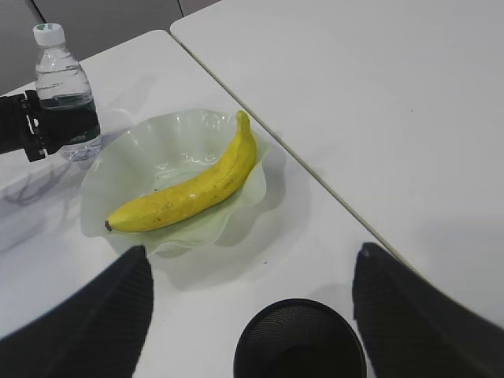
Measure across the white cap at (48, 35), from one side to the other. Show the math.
True span ~ 2.8 cm
Edge pixels: (47, 23), (50, 46)
Apparent span = sqrt((50 - 47)**2 + (46 - 23)**2) = 23 px
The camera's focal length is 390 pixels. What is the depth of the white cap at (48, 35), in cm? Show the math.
Depth = focal length * true span / apparent span = 390 * 2.8 / 23 = 47.5 cm
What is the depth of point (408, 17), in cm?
68.4
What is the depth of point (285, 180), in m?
0.489
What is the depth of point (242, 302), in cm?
39.2
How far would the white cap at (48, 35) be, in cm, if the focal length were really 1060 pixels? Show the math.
Depth = focal length * true span / apparent span = 1060 * 2.8 / 23 = 129.0 cm
